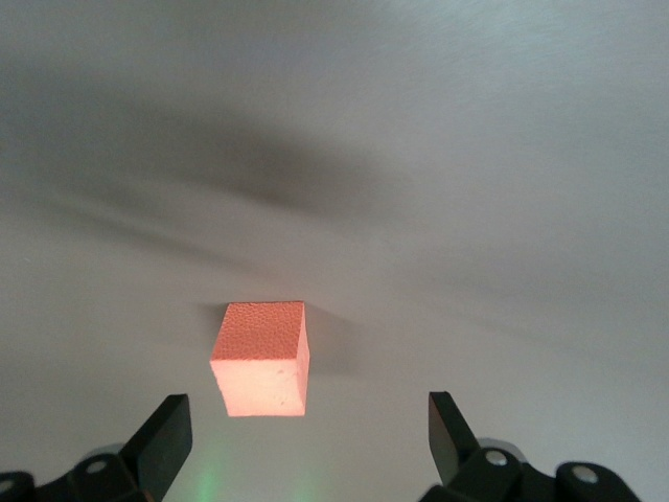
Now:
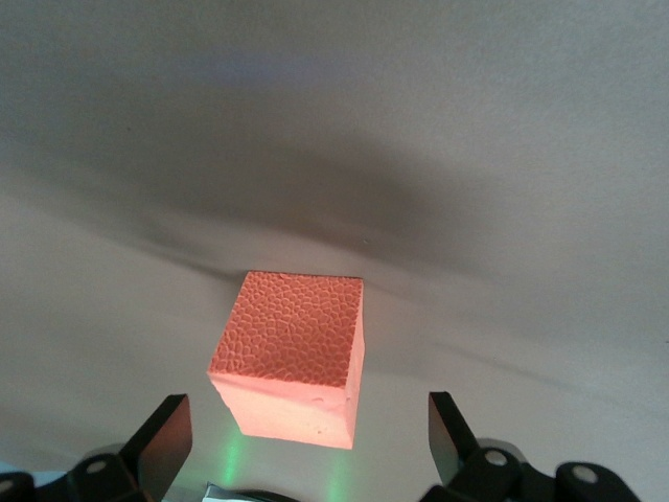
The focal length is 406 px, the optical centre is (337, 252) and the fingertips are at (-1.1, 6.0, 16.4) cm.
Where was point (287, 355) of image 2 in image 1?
[259, 346]
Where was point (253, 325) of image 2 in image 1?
[236, 333]
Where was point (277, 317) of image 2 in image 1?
[251, 327]
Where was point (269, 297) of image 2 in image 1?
[244, 317]
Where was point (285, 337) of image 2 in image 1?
[257, 337]
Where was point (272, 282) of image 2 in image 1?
[245, 308]
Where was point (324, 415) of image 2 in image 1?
[284, 386]
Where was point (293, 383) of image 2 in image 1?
[264, 361]
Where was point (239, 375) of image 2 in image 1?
[231, 360]
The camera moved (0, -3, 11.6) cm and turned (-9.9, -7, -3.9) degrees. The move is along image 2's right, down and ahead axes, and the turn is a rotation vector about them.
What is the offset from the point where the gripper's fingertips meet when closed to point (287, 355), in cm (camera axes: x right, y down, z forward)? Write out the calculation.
Match in image 1: (259, 346)
Lens distortion: small
Corrected for the turn = (259, 346) rotated by (9.9, 7, 3.9) degrees = (307, 270)
Shift in y = 270 - 355 = -85 px
Pixels from centre = 270 - 252 = 18 px
Depth = (focal length × move down - pixels from centre × move ahead) / shift = (406 × (-3) - 18 × 11.6) / (-85) = (-1218 - 208.8) / (-85) = -1426.8 / (-85) = 16.8 cm
Right of the camera = (x - centre x) × depth / focal length = (287 - 337) × 16.8 / 406 = -2.1 cm
Down from the camera = (y - centre y) × depth / focal length = (355 - 252) × 16.8 / 406 = 4.3 cm
Offset = (right, down, depth) - fingertips = (-2.1, 4.3, 16.8) - (-1.1, 6.0, 16.4) = (-1.0, -1.7, 0.4) cm
Between the fingers? maybe
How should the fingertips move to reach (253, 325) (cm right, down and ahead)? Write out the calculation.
Match in image 1: (236, 333)
Lens distortion: small
Corrected for the turn = (236, 333) rotated by (9.9, 7, 3.9) degrees = (286, 256)
Shift in y = 256 - 325 = -69 px
Pixels from centre = 256 - 252 = 4 px
Depth = (focal length × move down - pixels from centre × move ahead) / shift = (406 × (-3) - 4 × 11.6) / (-69) = (-1218 - 46.4) / (-69) = -1264.4 / (-69) = 18.3 cm
Right of the camera = (x - centre x) × depth / focal length = (253 - 337) × 18.3 / 406 = -3.8 cm
Down from the camera = (y - centre y) × depth / focal length = (325 - 252) × 18.3 / 406 = 3.3 cm
Offset = (right, down, depth) - fingertips = (-3.8, 3.3, 18.3) - (-1.1, 6.0, 16.4) = (-2.7, -2.7, 1.9) cm
Between the fingers? no
